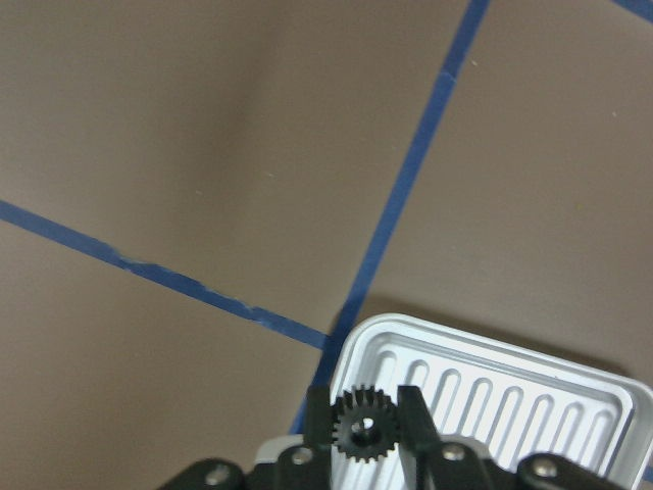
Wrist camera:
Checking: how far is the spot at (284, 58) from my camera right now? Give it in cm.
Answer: 25.2 centimetres
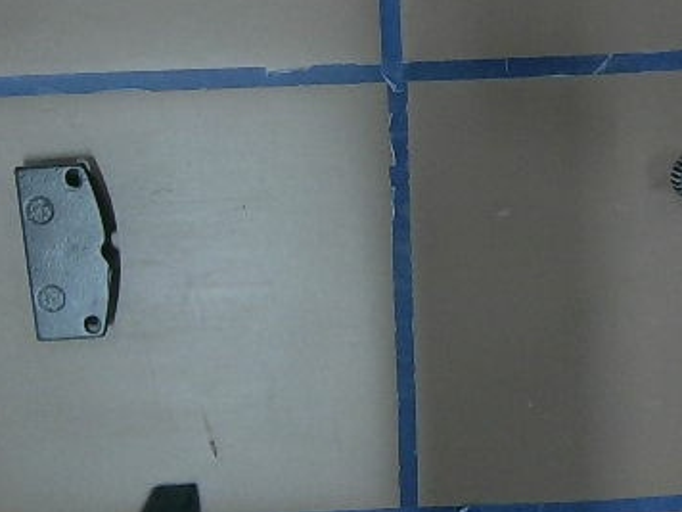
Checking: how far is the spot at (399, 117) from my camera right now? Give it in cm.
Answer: 43.7 centimetres
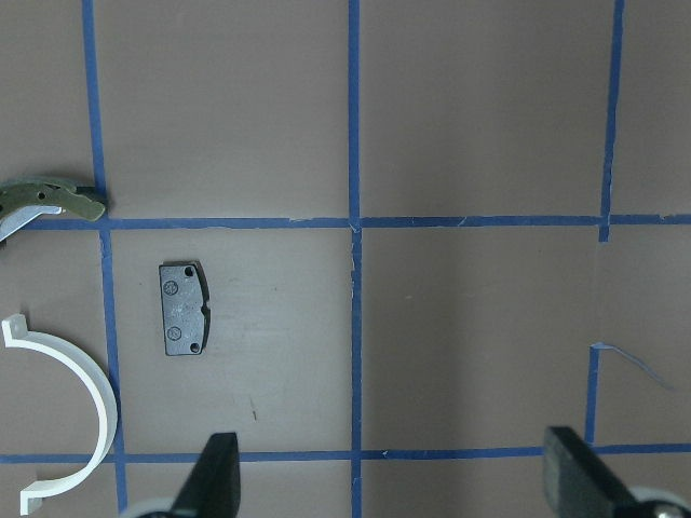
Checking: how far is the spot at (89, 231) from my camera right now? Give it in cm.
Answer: 47.8 centimetres
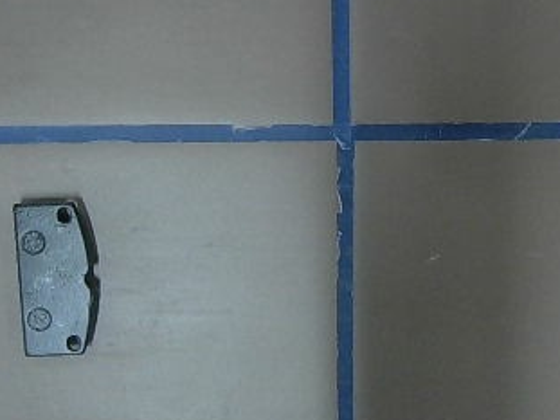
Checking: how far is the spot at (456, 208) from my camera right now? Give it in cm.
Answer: 48.2 centimetres
